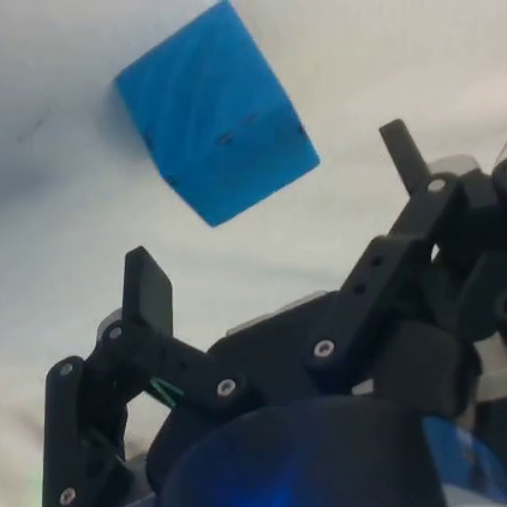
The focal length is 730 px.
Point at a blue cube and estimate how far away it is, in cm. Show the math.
Position in the image: (214, 111)
Endpoints: (164, 39), (263, 198)
Apparent span = √((263 − 164)² + (198 − 39)²) = 187 px
Actual span ≈ 6.8 cm
Distance = focal length × actual span ÷ apparent span = 730 × 6.8 ÷ 187 = 26.5 cm
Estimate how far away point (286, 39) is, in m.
0.286
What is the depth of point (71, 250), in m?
0.353
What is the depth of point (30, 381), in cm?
45.8
